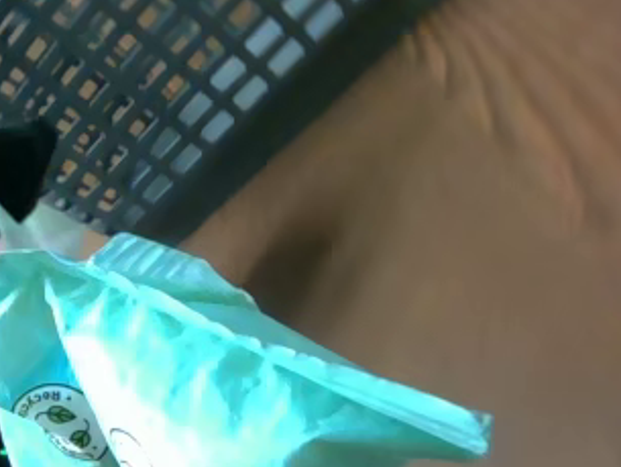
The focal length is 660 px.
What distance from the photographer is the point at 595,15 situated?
34.3 cm

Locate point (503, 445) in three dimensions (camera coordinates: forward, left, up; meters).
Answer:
(0.228, -0.063, -0.070)

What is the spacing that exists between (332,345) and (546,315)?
0.106 metres

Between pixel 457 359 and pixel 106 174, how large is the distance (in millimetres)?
348

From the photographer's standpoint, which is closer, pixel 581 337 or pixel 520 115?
pixel 581 337

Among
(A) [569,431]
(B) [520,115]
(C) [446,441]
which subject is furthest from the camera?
(B) [520,115]

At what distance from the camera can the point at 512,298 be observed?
0.267 m

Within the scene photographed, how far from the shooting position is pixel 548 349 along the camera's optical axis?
240mm

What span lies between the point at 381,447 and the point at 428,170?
30.0 cm

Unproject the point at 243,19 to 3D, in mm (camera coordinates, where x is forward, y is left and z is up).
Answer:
(459, 47, 146)

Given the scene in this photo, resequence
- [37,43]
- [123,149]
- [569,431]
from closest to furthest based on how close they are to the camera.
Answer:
[569,431] → [37,43] → [123,149]

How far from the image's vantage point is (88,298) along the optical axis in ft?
0.269

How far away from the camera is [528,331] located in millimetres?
251

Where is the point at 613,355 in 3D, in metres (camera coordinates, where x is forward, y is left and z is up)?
(0.223, -0.093, -0.039)

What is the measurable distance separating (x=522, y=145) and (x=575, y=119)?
0.024m

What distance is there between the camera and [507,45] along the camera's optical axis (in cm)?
38.1

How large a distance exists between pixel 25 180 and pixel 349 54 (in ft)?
0.811

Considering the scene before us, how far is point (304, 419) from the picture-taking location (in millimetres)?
70

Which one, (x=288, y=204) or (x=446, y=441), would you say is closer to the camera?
(x=446, y=441)

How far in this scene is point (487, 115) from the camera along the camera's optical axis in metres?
0.355

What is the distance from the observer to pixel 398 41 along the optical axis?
493 mm

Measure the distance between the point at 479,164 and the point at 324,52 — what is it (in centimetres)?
19.1

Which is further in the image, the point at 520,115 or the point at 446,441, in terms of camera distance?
the point at 520,115
